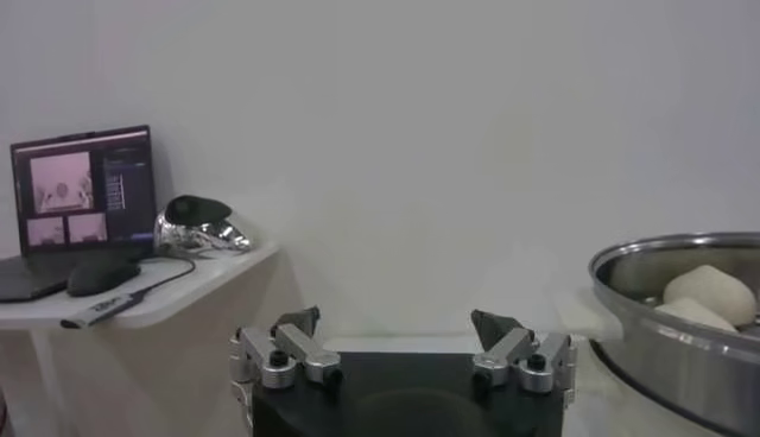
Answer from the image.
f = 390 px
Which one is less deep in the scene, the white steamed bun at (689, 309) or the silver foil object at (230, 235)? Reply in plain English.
Of the white steamed bun at (689, 309) and the silver foil object at (230, 235), nearest the camera position is the white steamed bun.
